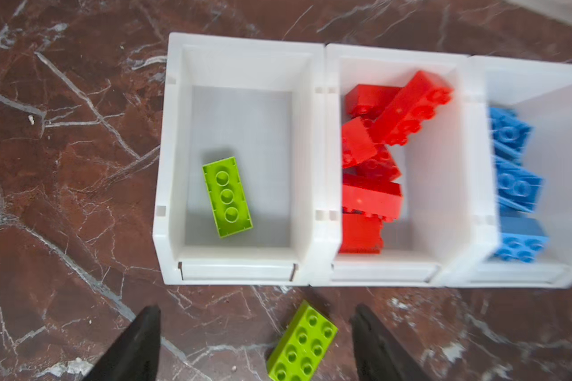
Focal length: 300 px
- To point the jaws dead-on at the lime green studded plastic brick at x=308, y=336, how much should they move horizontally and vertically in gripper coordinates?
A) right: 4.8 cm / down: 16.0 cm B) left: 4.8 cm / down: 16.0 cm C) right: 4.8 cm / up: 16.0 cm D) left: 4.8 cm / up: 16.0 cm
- A
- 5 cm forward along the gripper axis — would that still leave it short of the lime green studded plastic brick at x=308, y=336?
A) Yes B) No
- A
